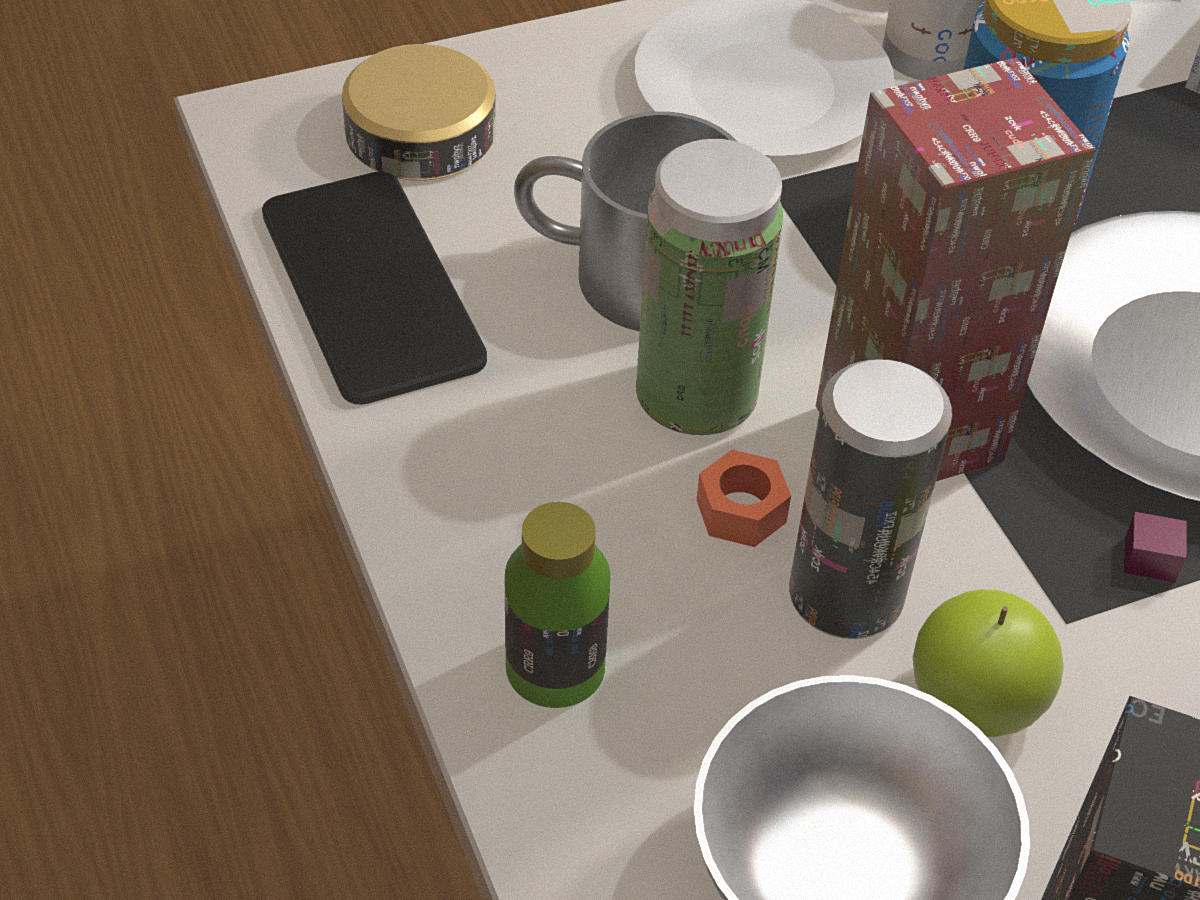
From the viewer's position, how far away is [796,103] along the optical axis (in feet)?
3.603

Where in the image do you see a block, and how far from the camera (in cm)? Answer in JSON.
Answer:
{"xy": [1155, 547], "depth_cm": 87.0}

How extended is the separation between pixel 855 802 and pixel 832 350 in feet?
0.742

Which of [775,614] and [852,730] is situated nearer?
[852,730]

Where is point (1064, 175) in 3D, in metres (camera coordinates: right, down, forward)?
(0.192, -0.113, 0.783)

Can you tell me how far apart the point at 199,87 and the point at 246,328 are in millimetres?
407

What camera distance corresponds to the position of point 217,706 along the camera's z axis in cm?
166.1

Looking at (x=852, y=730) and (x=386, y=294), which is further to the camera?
(x=386, y=294)

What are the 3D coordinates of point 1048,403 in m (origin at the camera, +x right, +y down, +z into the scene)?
(0.219, -0.023, 0.926)

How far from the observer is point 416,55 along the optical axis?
1.068 m

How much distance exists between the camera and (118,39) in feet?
7.467

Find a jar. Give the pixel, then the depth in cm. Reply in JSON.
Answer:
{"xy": [707, 285], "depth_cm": 84.9}

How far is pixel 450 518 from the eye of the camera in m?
0.894

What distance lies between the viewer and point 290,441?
73.43 inches

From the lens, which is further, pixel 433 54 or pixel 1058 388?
pixel 433 54

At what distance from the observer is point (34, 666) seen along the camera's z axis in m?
1.682

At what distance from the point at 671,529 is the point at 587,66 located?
0.353 m

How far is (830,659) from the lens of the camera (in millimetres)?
847

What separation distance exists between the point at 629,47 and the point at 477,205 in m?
0.168
